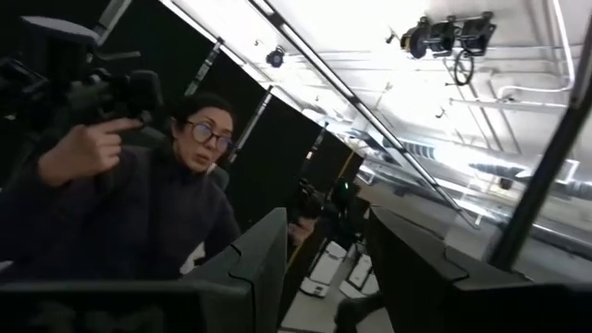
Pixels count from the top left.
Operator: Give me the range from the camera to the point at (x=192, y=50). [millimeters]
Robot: 1892 mm
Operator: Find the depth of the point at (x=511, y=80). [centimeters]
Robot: 235.6 cm
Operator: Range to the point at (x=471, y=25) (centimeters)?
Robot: 187.0 cm
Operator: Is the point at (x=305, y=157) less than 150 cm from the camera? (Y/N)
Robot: N
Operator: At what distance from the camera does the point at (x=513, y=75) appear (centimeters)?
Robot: 228.9 cm
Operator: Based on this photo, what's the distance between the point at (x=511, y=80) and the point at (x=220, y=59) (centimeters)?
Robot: 225.0 cm
